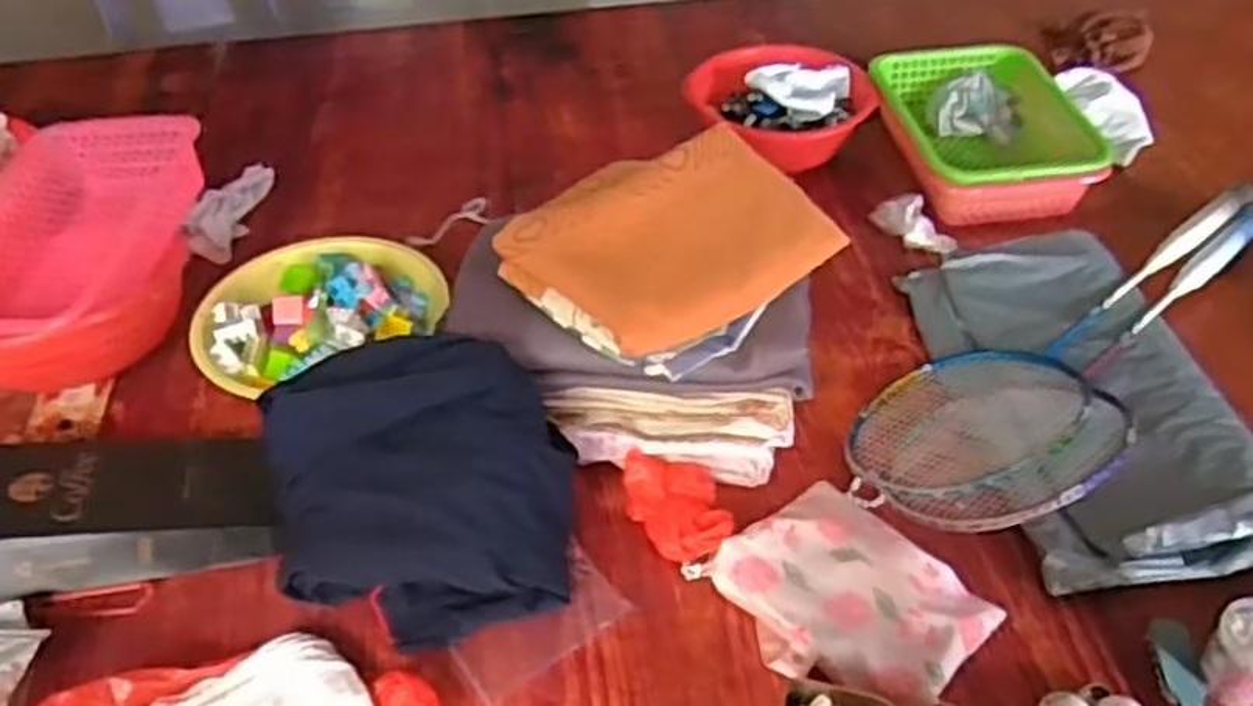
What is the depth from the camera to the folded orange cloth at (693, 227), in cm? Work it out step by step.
Edge pixels: (548, 314), (792, 178)
Physical size across the line of sight ~ 25.7 cm
Size in the image = sqrt((792 - 548)**2 + (314 - 178)**2) = 279 px
Focal length ~ 1030 px
Depth = focal length * physical size / size in the image = 1030 * 25.7 / 279 = 94.9 cm
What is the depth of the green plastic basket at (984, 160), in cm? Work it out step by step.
Edge pixels: (869, 62), (1111, 163)
Physical size across the line of sight ~ 33.2 cm
Size in the image = sqrt((1111 - 869)**2 + (163 - 62)**2) = 262 px
Depth = focal length * physical size / size in the image = 1030 * 33.2 / 262 = 130.5 cm
